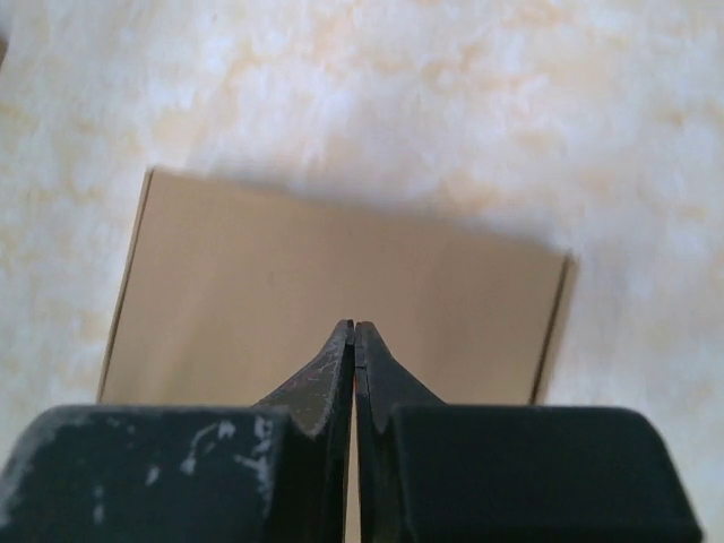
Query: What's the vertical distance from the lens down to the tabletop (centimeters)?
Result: It's 29.5cm up.
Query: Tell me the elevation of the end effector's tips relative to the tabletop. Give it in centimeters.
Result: I'd estimate 15.2cm.
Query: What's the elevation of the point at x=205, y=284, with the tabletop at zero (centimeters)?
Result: Its height is 8.6cm.
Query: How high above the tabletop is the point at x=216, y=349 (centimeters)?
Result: Its height is 8.3cm.
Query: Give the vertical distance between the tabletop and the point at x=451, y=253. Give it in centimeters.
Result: Its height is 7.2cm.
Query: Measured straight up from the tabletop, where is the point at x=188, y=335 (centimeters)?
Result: It's 8.5cm up.
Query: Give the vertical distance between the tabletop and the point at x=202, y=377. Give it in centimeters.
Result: Its height is 8.3cm.
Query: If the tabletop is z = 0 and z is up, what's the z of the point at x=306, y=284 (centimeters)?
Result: Its height is 8.1cm.
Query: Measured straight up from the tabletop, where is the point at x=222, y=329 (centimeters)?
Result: Its height is 8.3cm.
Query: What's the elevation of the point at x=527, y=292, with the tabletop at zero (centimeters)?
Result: Its height is 6.8cm.
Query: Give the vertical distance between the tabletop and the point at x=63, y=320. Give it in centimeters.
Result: Its height is 0.0cm.
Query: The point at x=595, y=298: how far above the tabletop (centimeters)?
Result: It's 0.0cm up.
